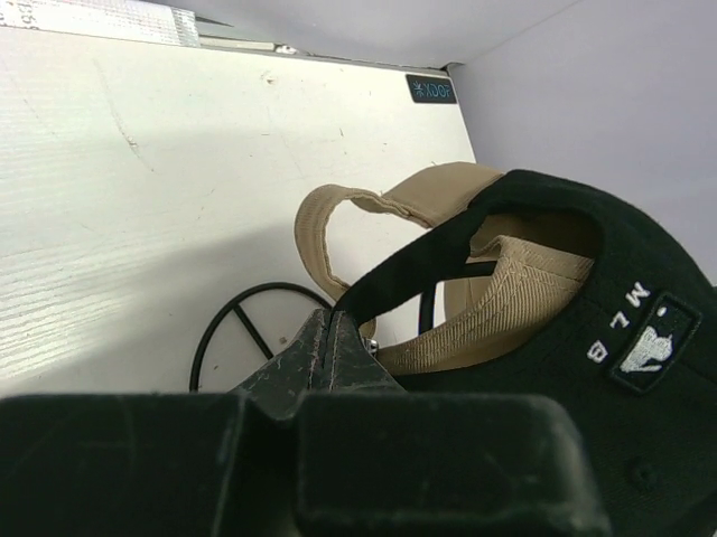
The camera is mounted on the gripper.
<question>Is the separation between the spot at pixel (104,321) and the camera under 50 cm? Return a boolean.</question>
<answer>true</answer>
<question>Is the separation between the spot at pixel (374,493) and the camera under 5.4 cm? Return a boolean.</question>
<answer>true</answer>
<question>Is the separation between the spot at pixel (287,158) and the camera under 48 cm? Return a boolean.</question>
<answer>true</answer>
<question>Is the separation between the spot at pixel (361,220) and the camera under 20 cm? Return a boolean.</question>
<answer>false</answer>
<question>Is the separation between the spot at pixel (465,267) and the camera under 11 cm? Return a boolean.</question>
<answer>false</answer>
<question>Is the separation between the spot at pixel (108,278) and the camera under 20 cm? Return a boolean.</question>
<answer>false</answer>
